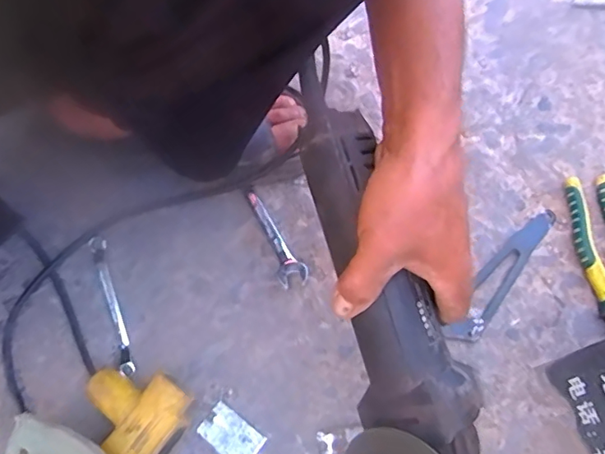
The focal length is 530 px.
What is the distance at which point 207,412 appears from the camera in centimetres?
47.6

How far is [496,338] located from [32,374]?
1.415 feet

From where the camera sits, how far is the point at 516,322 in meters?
0.503

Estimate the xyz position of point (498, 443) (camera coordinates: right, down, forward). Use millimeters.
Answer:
(173, 192, 469)

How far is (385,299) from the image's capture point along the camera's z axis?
13.50 inches

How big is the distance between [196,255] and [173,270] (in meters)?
0.026

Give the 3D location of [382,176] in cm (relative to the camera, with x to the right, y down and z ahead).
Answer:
(4.9, -3.1, 32.1)

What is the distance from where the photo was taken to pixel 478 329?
0.501 m

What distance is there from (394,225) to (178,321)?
0.272 meters

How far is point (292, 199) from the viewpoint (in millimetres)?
546

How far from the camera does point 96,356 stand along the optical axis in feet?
1.578

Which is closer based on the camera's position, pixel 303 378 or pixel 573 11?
pixel 303 378

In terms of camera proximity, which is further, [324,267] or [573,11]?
[573,11]

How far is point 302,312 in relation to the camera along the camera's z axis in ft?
1.658

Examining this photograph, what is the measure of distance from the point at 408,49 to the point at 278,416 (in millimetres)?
330

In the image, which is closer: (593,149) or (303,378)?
(303,378)

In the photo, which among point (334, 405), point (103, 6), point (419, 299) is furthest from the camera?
point (334, 405)

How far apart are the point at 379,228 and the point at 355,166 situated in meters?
0.062

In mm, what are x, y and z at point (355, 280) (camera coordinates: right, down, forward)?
(32, 32, 323)

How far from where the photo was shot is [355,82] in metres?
0.595

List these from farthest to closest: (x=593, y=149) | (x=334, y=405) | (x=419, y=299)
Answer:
(x=593, y=149), (x=334, y=405), (x=419, y=299)

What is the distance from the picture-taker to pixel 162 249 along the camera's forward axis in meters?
0.516

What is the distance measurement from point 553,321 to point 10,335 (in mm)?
513
